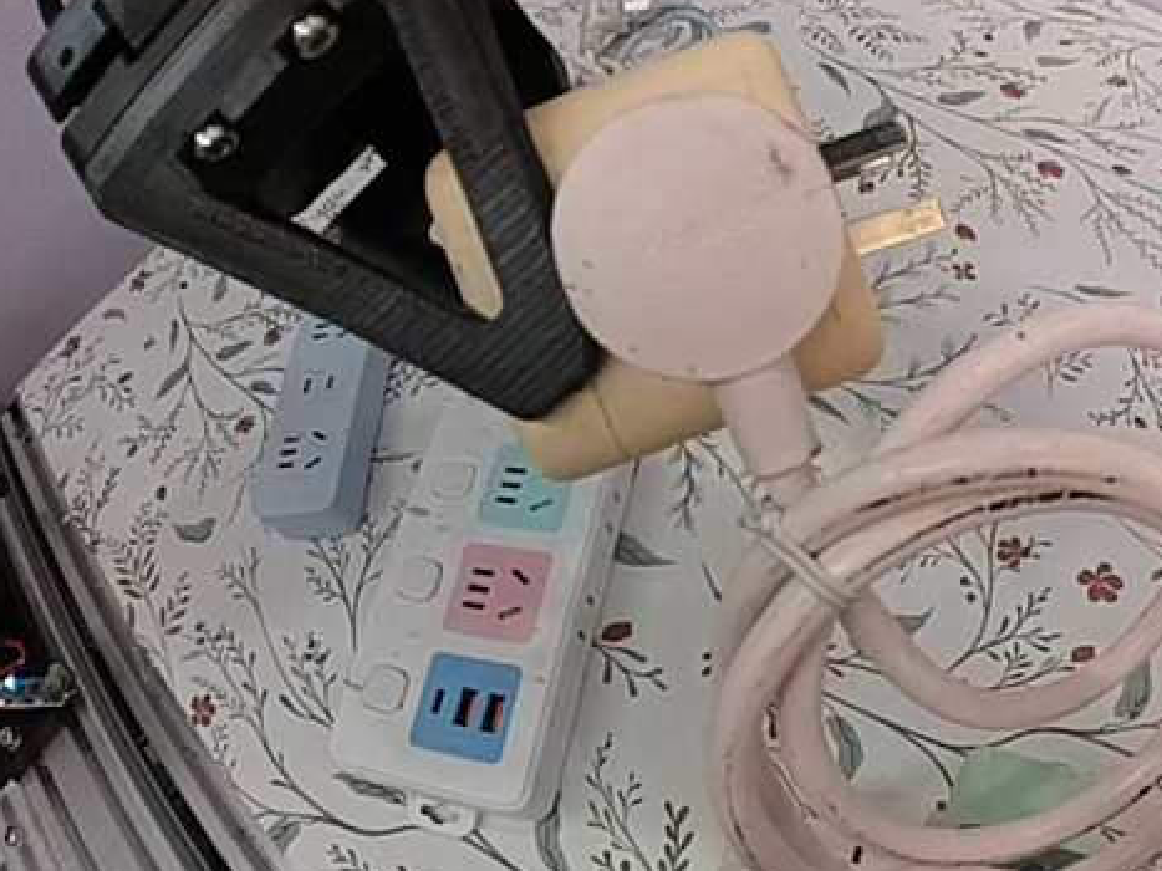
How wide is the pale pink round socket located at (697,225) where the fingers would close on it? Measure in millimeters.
From the image, the width of the pale pink round socket located at (697,225) is estimated at 34 millimeters.
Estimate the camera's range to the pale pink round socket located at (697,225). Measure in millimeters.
The pale pink round socket located at (697,225) is at a depth of 98 millimeters.
